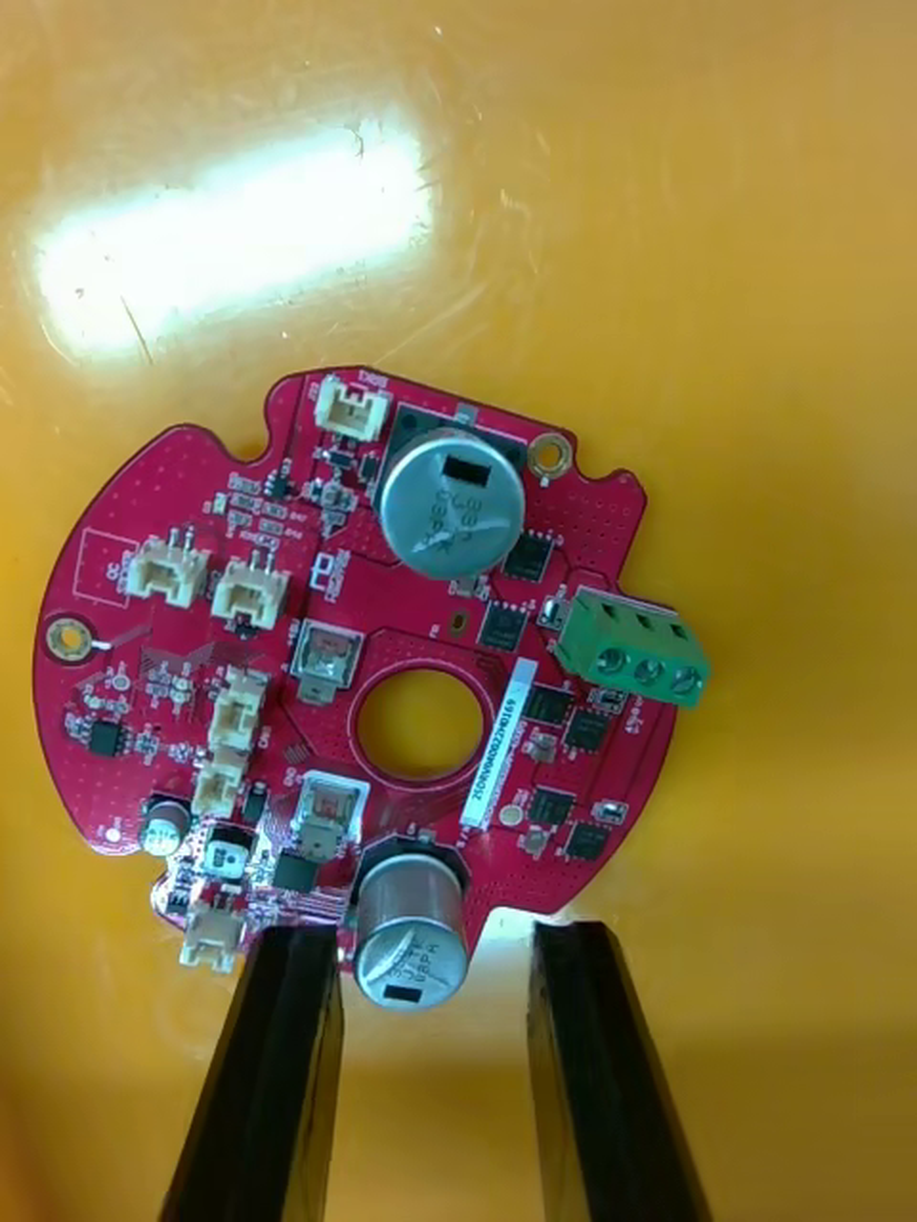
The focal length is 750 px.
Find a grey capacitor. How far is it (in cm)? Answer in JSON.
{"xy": [409, 923], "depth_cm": 10.0}
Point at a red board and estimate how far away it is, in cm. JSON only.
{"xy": [134, 663], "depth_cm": 10.5}
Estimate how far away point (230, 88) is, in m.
0.097
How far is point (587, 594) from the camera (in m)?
0.106
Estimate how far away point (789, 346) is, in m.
0.099
